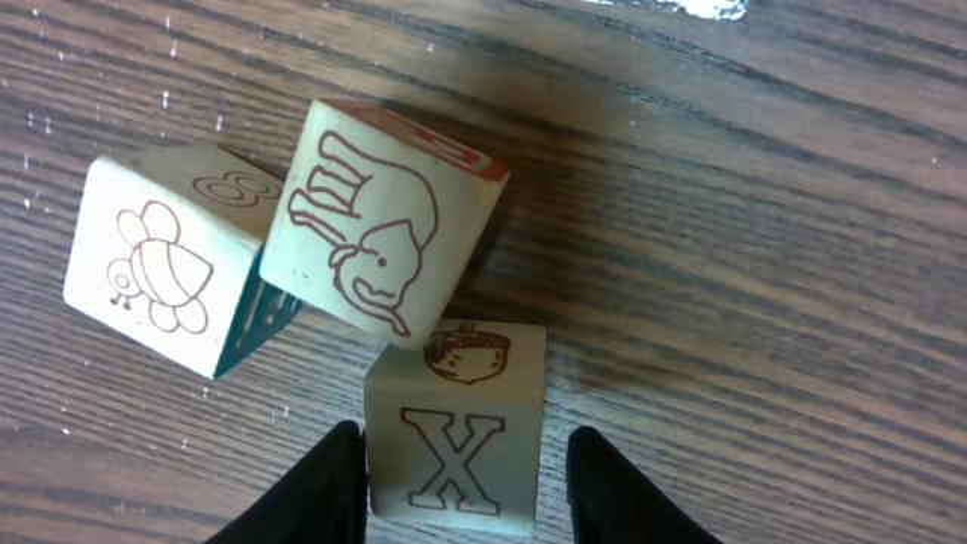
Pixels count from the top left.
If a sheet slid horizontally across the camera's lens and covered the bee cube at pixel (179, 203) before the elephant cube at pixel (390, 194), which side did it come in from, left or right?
Left.
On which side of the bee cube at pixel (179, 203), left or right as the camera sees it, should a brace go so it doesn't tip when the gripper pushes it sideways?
Left.
